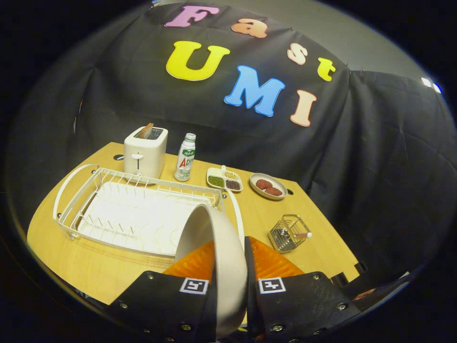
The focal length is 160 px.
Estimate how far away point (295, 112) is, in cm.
91.5
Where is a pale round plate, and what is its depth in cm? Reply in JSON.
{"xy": [257, 175], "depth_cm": 80.6}
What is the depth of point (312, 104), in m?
0.908
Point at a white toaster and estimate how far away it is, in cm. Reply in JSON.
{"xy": [144, 149], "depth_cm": 38.8}
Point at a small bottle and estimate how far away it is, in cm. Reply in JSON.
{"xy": [187, 148], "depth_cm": 48.9}
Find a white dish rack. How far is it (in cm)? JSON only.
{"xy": [128, 210], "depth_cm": 33.0}
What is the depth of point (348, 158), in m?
0.925
